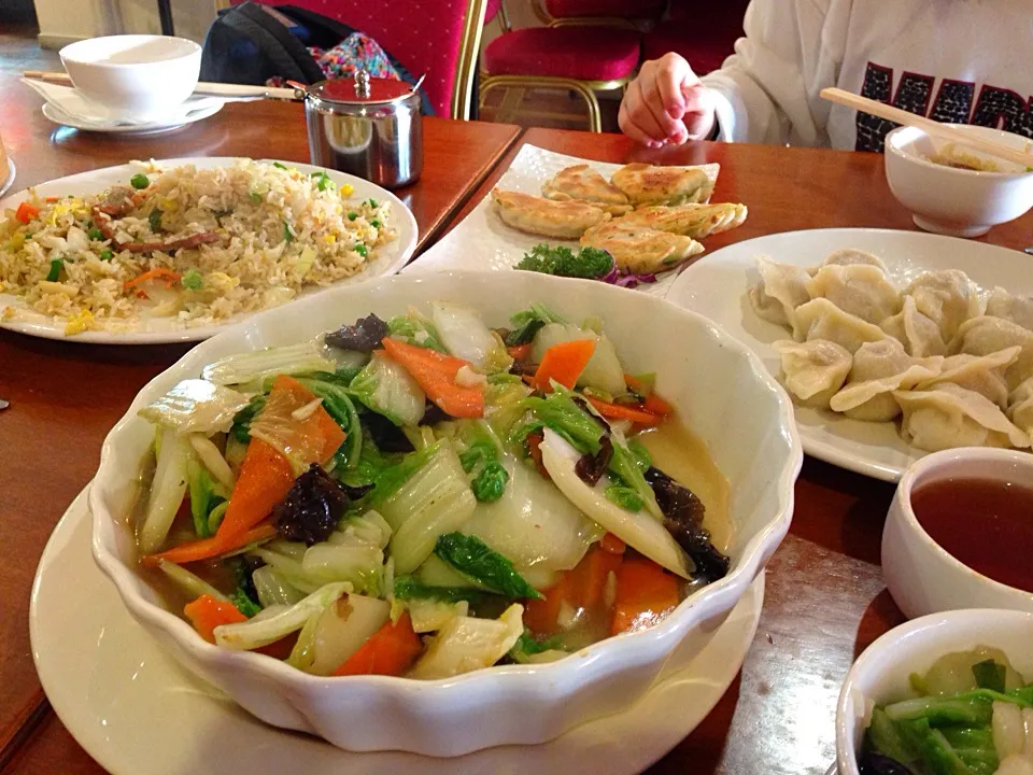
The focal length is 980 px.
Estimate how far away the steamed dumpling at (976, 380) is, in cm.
52.9
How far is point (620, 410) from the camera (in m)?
0.482
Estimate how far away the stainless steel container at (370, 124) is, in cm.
77.9
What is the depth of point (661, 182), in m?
0.780
